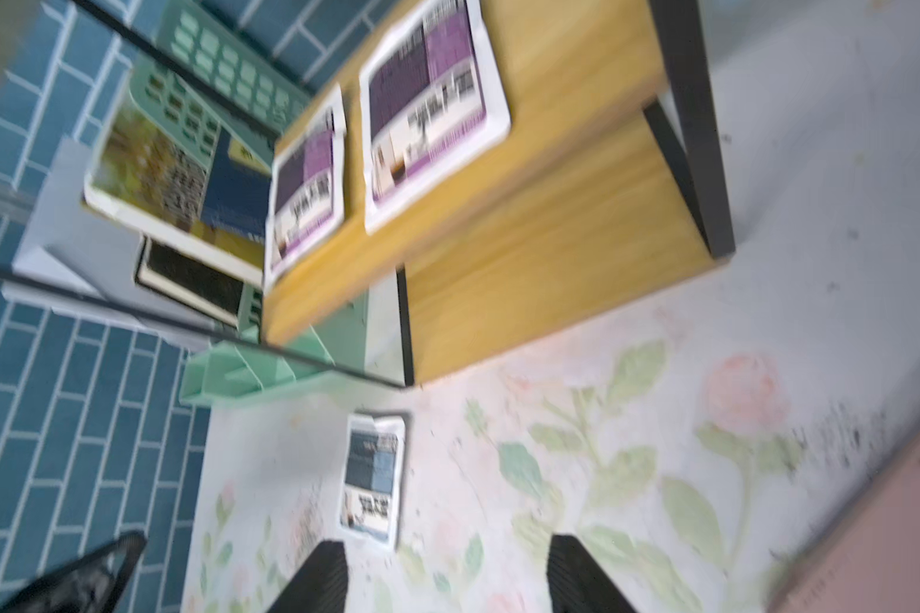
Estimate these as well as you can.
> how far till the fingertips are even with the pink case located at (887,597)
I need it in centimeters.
4.6
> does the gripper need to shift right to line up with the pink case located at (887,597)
yep
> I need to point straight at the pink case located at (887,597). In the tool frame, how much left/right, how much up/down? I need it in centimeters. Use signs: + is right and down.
(20.0, 9.1)
